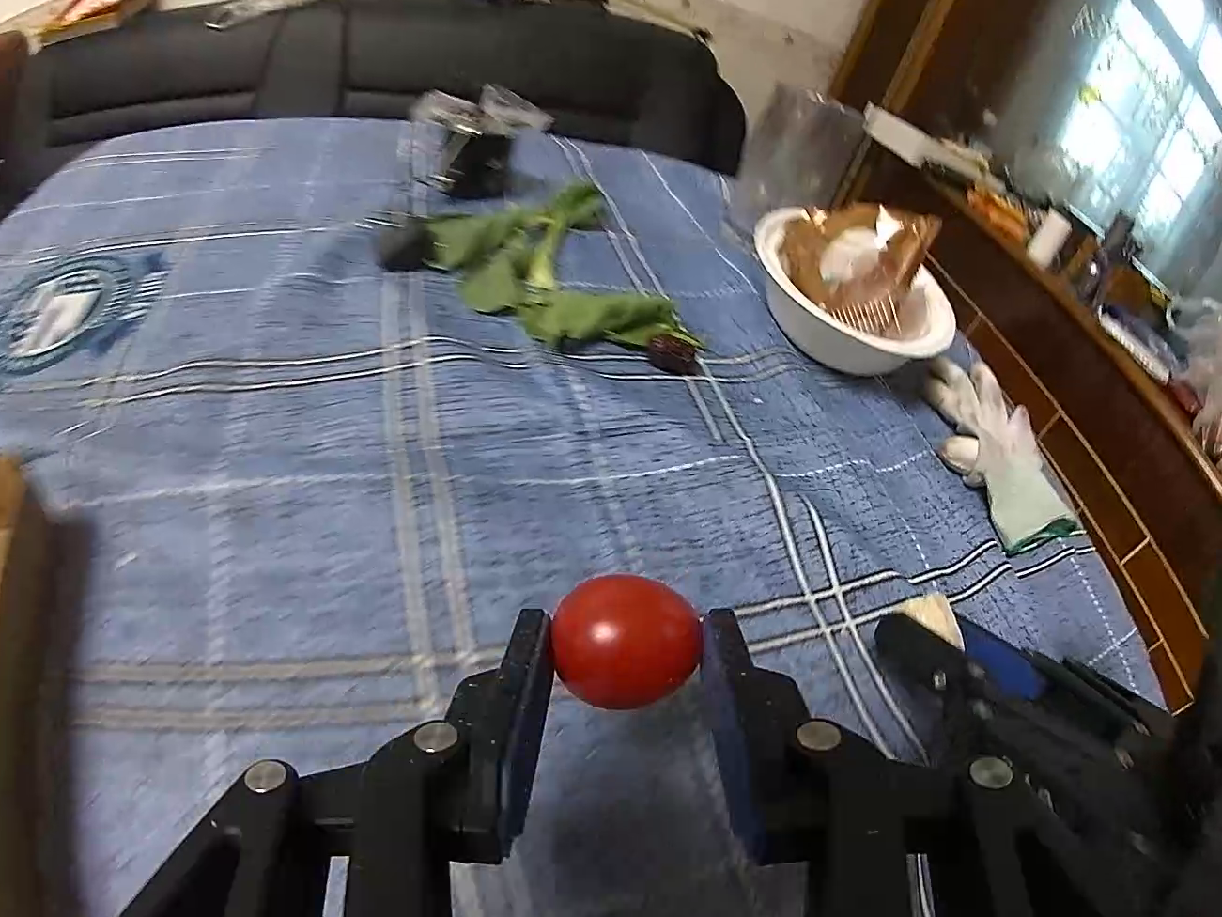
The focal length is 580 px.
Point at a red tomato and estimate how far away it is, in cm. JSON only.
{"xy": [626, 642], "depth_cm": 11.5}
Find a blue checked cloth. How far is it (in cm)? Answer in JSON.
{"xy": [274, 444], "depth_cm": 20.3}
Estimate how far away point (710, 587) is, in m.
0.223
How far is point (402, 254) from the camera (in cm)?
29.9
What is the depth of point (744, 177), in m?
0.448
